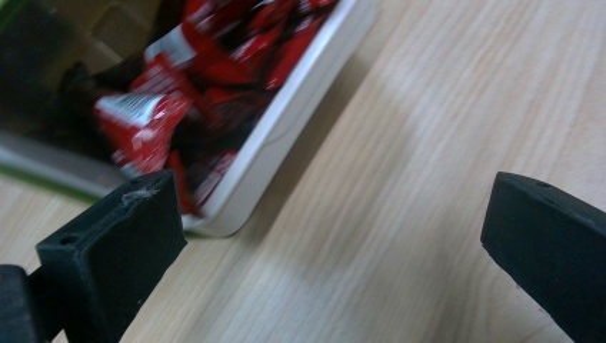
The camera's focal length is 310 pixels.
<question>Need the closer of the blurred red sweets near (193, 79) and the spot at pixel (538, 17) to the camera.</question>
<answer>The blurred red sweets near (193, 79).</answer>
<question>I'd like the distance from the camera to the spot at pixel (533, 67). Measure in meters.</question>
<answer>Approximately 0.146 m.</answer>
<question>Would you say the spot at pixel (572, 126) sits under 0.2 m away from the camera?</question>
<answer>Yes.</answer>
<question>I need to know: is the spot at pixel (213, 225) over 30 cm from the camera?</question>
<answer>No.</answer>
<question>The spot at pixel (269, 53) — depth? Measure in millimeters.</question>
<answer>Approximately 136 mm.</answer>
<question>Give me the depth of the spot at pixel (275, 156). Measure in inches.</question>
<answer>Approximately 5.0 in.</answer>
